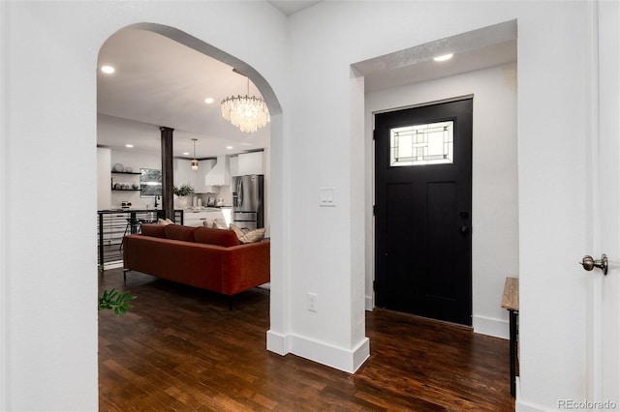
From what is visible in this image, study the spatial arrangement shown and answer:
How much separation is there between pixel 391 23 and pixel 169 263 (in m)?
3.58

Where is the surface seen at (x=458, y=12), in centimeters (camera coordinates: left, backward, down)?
(-84, -179, -110)

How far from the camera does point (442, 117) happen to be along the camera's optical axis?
305 cm

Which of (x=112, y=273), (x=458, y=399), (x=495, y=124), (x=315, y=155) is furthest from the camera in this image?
(x=112, y=273)

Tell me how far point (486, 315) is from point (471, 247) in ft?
2.04

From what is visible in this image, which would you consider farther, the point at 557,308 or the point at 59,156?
the point at 557,308

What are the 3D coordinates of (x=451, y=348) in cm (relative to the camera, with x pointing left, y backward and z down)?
(-114, -254, 114)

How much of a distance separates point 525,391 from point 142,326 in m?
3.02

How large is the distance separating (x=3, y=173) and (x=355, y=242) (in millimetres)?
1841

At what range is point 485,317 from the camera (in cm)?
286

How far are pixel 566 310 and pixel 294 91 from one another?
2.14 meters

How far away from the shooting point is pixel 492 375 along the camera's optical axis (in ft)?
7.03

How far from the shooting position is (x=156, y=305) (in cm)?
360

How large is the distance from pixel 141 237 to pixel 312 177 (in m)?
3.27

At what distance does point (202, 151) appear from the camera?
347 inches

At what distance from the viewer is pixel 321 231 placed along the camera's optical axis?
2328 mm

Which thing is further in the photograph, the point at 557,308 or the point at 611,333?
the point at 557,308

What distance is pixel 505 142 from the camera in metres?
2.76

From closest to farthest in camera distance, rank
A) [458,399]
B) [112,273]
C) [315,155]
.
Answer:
1. [458,399]
2. [315,155]
3. [112,273]

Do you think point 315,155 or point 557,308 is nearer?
point 557,308

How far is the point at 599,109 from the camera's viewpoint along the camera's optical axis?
1342mm

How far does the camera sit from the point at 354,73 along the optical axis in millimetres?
2240

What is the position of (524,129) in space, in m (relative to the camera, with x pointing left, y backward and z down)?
(-1.09, -1.62, -0.39)
